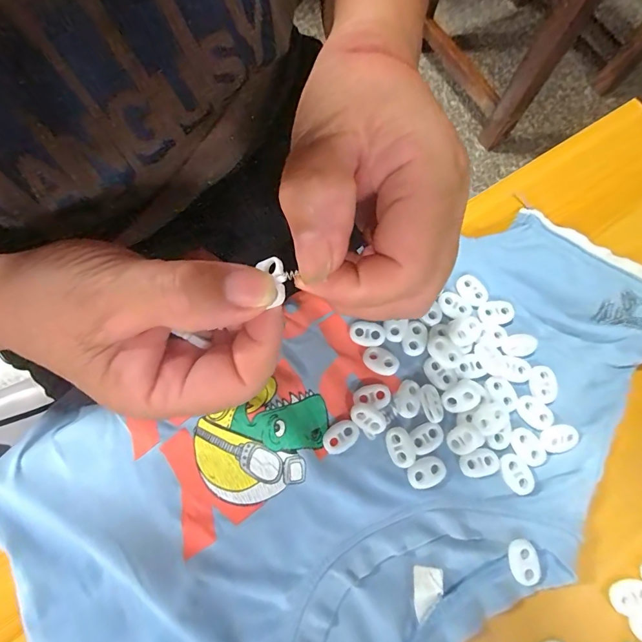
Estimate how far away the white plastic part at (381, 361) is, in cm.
22.9
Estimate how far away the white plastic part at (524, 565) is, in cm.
20.1
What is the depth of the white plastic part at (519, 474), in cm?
21.3
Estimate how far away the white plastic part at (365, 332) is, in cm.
23.4
